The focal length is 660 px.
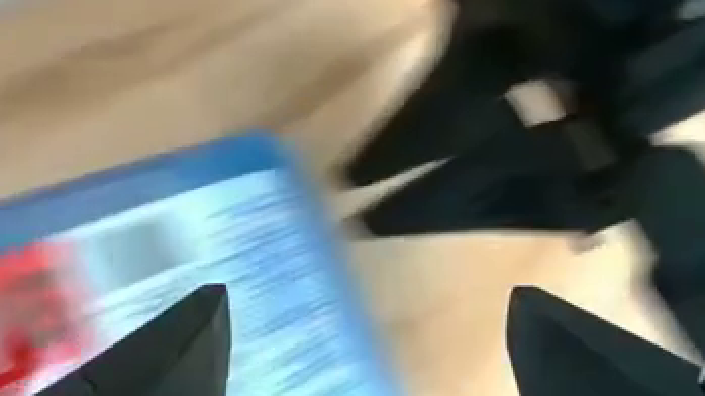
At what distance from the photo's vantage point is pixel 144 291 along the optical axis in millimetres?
175

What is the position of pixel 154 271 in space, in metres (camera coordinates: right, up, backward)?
(-0.055, -0.020, -0.178)

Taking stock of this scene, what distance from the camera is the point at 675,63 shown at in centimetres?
19.2

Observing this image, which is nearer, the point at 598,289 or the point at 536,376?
the point at 536,376

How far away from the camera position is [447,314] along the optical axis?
1.008 feet

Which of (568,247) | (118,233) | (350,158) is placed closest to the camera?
(118,233)

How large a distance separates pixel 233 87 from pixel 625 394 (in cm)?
21.3

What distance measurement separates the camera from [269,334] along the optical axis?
19.7cm

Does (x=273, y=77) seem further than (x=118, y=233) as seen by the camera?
Yes

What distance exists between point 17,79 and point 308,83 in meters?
0.123

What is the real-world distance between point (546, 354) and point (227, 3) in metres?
0.219

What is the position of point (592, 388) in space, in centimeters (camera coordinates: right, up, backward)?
(2.9, -2.3, -8.2)

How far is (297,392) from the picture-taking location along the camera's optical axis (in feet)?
0.649

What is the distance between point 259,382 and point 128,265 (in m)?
0.052

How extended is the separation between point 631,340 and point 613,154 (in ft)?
0.378

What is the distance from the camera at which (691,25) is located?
18.7cm

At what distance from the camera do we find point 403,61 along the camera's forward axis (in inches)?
13.16

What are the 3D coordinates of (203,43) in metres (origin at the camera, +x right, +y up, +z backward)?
(-0.060, 0.061, -0.257)

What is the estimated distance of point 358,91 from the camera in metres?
0.308

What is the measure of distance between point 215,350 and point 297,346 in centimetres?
11.3

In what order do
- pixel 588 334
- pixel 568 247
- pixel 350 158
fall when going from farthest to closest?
pixel 568 247 > pixel 350 158 > pixel 588 334

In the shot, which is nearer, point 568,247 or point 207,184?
point 207,184

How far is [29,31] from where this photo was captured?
212 millimetres
